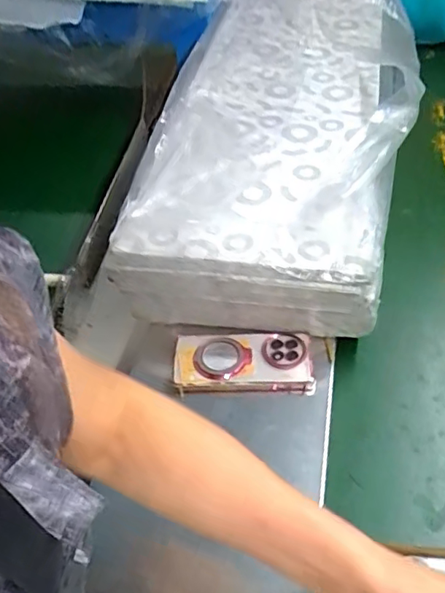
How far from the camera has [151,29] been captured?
1027 millimetres

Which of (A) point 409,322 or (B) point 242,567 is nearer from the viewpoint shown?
(B) point 242,567

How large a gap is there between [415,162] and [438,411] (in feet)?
1.490

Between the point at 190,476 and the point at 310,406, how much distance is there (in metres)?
0.279

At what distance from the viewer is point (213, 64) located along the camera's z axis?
3.114 ft

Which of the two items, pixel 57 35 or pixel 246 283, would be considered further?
pixel 57 35

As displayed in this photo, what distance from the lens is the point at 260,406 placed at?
60.3 cm

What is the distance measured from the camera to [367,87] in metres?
0.843

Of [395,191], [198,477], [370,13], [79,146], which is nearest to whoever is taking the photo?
[198,477]

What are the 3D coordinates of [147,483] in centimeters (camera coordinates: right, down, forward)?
(-4.9, 12.2, 35.6)

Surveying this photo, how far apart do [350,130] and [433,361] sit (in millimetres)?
328

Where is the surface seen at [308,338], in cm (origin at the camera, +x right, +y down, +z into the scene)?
(10.5, 5.1, 65.9)

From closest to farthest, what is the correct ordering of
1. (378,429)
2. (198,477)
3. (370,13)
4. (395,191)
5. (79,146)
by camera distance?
(198,477), (378,429), (395,191), (370,13), (79,146)

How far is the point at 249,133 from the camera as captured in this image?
30.55 inches

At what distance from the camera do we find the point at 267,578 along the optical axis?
59.5 centimetres

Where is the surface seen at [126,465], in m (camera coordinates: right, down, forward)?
(-0.063, 0.112, 0.359)

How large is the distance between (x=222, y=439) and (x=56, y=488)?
11.9cm

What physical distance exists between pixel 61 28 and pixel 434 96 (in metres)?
0.701

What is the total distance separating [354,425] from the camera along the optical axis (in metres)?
0.610

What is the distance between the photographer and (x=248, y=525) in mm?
334

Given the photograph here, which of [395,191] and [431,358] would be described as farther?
[395,191]

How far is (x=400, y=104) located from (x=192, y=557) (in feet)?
1.950

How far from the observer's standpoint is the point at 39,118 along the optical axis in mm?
1230
